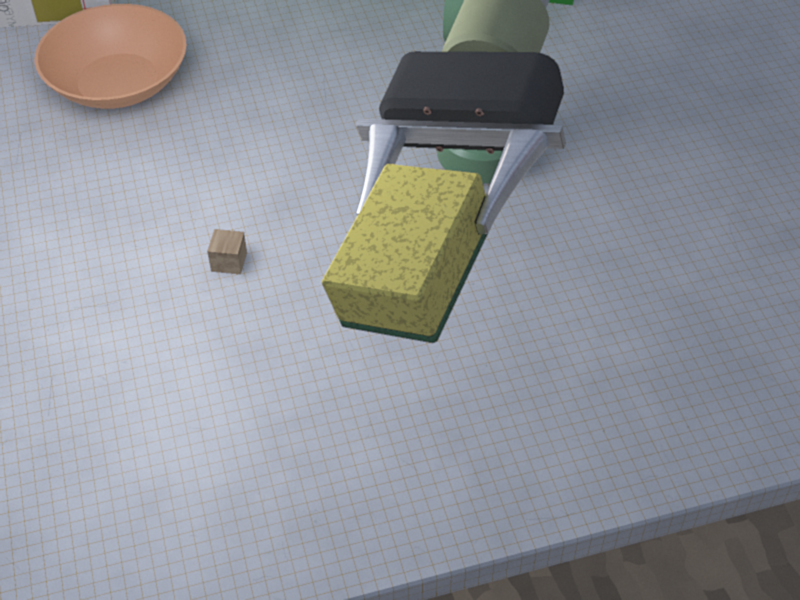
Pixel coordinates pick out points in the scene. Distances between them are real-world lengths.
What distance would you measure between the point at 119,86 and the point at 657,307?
1.773 feet

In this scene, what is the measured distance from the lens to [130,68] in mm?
1178

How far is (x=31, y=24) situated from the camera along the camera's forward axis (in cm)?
122.6

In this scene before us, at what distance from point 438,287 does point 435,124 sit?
0.133m

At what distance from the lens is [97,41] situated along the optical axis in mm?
1189

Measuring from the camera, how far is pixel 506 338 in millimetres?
971

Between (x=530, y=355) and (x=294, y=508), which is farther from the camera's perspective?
(x=530, y=355)

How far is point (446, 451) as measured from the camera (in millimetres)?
905

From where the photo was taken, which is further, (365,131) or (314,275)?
(314,275)

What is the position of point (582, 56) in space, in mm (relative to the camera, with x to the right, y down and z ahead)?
(176, -234, 1191)

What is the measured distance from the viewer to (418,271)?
66.9 cm

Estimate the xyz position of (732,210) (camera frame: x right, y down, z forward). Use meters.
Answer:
(0.284, -0.077, 1.058)

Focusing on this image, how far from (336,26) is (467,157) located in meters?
0.253

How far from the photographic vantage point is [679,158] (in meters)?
1.100

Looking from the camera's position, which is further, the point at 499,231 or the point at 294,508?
the point at 499,231

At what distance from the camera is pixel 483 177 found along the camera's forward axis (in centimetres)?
107.0

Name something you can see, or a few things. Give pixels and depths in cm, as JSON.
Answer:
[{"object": "bowl", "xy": [111, 55], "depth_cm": 119.0}, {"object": "block", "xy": [227, 251], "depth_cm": 99.9}]

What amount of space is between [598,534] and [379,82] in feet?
1.656
